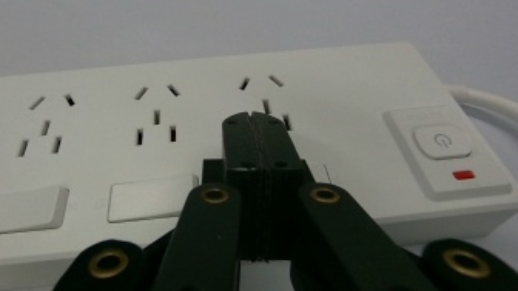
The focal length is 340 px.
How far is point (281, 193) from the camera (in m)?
0.08
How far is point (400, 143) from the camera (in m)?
0.12
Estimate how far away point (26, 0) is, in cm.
23.8
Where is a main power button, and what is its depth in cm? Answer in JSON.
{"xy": [443, 140], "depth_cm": 11.7}
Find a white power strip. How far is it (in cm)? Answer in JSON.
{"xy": [54, 165], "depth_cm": 11.9}
